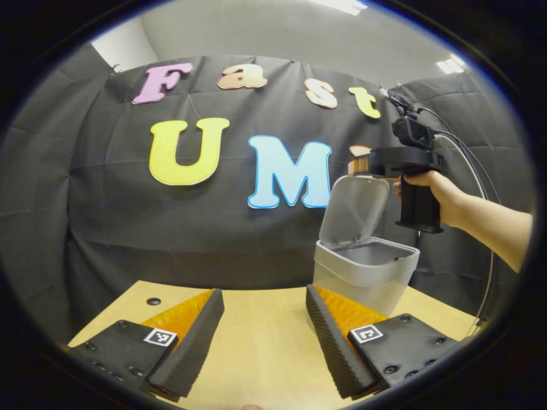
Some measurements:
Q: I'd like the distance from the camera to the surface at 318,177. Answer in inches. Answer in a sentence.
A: The camera is 31.3 inches from the surface at 318,177.
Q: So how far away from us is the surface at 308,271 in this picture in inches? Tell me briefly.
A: Estimated at 29.9 inches.
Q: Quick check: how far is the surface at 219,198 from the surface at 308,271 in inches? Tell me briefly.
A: Just about 20.8 inches.
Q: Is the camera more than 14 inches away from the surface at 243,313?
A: yes
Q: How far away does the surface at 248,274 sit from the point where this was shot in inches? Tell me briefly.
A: About 27.5 inches from the camera.
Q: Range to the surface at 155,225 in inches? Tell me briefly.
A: Around 24.3 inches.
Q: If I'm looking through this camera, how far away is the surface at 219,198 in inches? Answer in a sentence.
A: That's 27.0 inches.
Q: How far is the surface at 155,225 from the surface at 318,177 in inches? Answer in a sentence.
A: My estimate is 29.1 inches.
